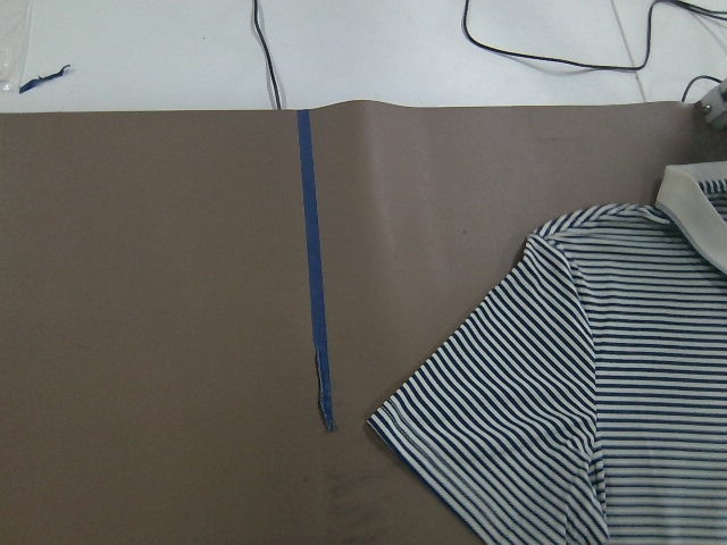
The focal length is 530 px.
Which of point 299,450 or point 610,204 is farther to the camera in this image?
point 610,204

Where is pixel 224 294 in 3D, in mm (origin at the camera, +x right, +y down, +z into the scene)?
(-100, 14, 380)

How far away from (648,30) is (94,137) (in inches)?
25.48

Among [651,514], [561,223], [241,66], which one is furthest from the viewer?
[241,66]

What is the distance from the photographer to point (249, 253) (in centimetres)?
39.2

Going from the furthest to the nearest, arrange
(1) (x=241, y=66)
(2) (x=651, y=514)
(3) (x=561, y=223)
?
(1) (x=241, y=66)
(3) (x=561, y=223)
(2) (x=651, y=514)

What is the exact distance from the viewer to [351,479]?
0.350 metres

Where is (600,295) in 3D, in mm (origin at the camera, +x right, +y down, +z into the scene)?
(187, 16, 418)

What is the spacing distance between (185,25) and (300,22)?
12.5cm

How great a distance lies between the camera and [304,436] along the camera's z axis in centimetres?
35.5

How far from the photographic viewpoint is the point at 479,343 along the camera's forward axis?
1.286 ft

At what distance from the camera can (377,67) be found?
1.930 feet

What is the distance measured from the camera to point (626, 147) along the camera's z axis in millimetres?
468

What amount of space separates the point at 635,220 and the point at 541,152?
3.83 inches

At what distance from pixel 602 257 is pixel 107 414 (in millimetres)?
386

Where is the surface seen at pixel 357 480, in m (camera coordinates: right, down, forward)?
(-0.004, 0.136, 0.350)

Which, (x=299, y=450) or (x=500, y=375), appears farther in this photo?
(x=500, y=375)

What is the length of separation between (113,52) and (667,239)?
1.854ft

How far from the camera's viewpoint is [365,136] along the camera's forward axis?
1.431 ft

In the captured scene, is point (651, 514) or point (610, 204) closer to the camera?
point (651, 514)

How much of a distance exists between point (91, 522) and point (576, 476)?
317 mm

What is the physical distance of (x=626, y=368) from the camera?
0.398m

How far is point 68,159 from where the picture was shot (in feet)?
1.307
